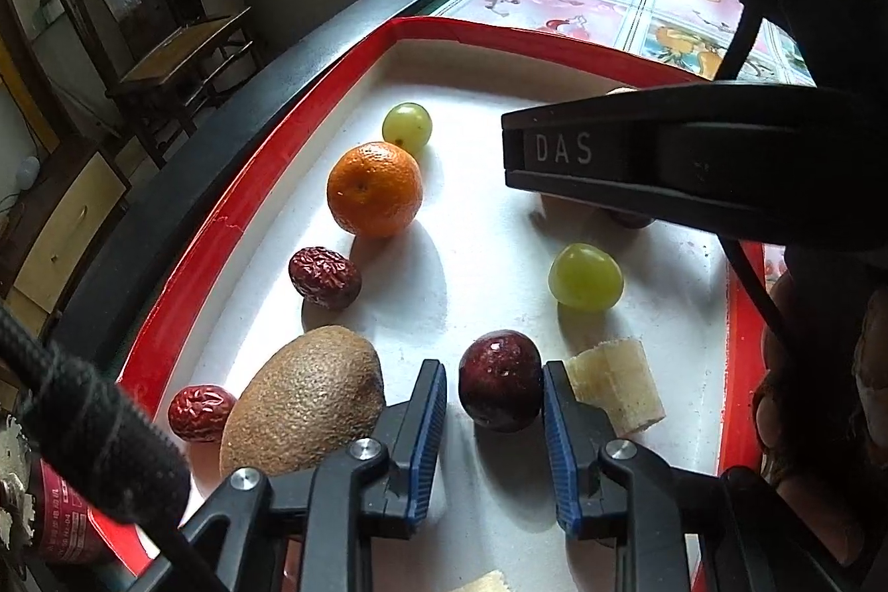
> To put the dark cherry-like fruit at (501, 379) where the kiwi is, should it go right or left in the photo?
left
> Is the dark cherry-like fruit at (501, 379) less than 5 centimeters in width?
Yes
